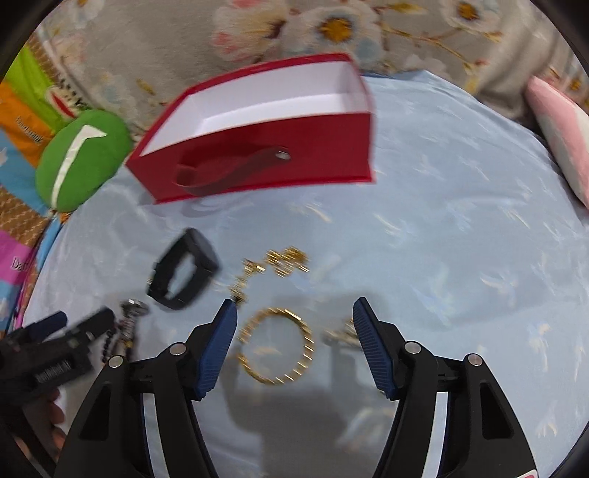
- How far away does pixel <399, 96> sit from the point where this was shot in cm?
- 34.0 centimetres
- depth of pixel <481, 184>
In cm, please.
- 22.3 centimetres
- In this picture, how far from the camera is pixel <248, 109> in cm?
- 39.6 centimetres
- Pixel <397, 357> or pixel <249, 134>, which one's closer?
- Pixel <397, 357>
